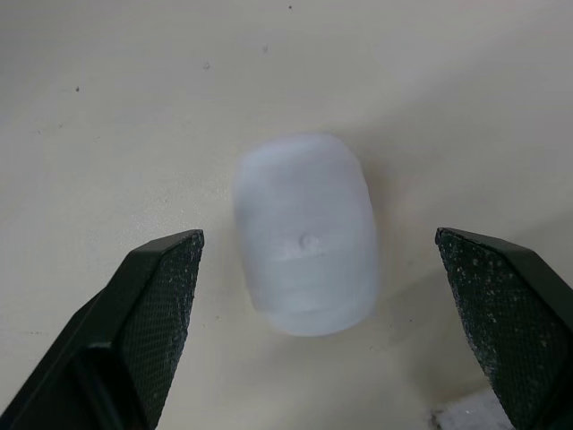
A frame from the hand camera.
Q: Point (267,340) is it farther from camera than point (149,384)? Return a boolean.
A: True
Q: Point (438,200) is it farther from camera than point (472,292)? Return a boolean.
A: True
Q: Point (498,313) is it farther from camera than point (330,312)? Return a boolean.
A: False
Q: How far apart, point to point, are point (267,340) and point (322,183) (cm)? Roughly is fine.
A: About 5cm
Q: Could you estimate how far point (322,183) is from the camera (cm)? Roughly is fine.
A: About 10cm
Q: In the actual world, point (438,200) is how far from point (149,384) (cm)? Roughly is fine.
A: About 10cm
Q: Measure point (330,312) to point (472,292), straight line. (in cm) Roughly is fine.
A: About 4cm
